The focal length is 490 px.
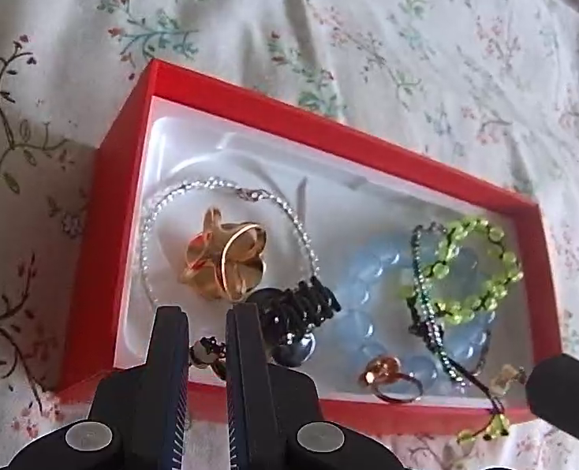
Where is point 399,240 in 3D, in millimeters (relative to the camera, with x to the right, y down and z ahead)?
(41, 3, 211)

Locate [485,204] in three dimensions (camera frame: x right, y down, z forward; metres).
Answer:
(0.084, -0.011, 0.239)

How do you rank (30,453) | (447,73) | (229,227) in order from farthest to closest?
1. (447,73)
2. (229,227)
3. (30,453)

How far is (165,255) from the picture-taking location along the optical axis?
16.6 centimetres

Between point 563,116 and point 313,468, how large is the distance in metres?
0.525

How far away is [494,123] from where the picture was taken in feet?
1.221

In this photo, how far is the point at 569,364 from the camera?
0.148m

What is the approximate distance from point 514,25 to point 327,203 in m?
0.368

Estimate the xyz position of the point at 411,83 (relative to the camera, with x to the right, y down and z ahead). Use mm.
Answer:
(73, -86, 327)

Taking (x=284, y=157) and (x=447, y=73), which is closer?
(x=284, y=157)

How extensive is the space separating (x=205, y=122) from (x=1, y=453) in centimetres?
12.1

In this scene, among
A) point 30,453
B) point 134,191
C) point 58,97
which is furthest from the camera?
point 58,97

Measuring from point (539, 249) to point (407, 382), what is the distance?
9.7 centimetres

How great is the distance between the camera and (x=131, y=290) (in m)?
0.153

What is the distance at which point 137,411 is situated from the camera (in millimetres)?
88

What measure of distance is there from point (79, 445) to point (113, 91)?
16.5cm

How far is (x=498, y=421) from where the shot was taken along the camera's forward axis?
0.185 meters

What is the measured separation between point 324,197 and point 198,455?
10.0 centimetres

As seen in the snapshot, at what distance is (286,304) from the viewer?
162mm

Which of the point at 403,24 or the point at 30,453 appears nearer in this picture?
the point at 30,453

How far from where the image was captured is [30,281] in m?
0.167

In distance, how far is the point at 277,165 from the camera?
0.655 ft

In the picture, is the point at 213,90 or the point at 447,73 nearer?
the point at 213,90
